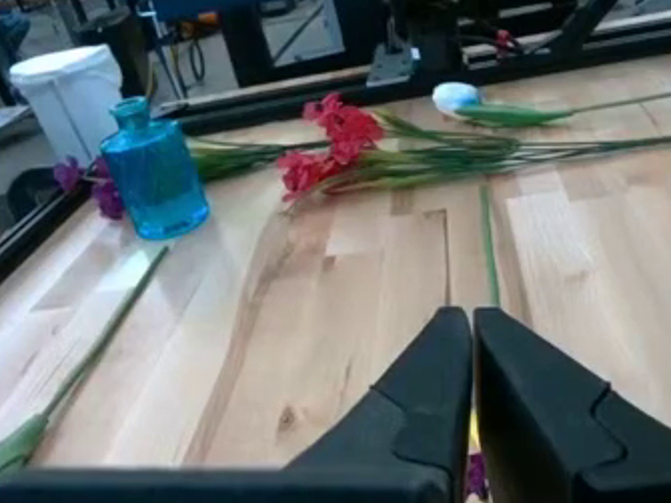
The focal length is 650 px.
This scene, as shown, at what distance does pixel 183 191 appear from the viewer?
1.788ft

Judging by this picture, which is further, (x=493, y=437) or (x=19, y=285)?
(x=19, y=285)

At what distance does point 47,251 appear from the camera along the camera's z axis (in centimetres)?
58.3

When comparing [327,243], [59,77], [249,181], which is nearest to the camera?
[327,243]

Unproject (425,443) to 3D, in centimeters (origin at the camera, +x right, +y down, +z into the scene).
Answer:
(0.9, 1.8, 6.3)

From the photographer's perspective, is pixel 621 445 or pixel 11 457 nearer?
pixel 621 445

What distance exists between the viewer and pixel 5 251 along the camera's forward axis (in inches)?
22.12

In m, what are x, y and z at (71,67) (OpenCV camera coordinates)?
(-1.166, -0.824, 2.997)

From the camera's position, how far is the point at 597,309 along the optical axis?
33.4 cm

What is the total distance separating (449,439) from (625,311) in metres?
0.300

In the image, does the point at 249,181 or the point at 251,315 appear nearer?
the point at 251,315

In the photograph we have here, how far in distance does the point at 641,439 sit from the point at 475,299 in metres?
0.315

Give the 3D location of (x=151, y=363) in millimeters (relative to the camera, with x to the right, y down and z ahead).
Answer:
(-107, 66, 401)

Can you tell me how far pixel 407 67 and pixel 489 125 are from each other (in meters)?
0.191

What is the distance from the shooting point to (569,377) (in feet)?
0.248

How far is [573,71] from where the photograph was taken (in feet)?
2.207

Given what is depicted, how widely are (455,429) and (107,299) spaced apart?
450 millimetres

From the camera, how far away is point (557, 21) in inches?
38.44

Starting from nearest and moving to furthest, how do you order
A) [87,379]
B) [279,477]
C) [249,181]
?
[279,477] → [87,379] → [249,181]

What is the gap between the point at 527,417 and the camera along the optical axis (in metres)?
0.070

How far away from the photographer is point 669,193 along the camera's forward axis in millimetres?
414

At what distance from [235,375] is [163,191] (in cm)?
22.0

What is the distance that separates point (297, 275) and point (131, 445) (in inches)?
5.99
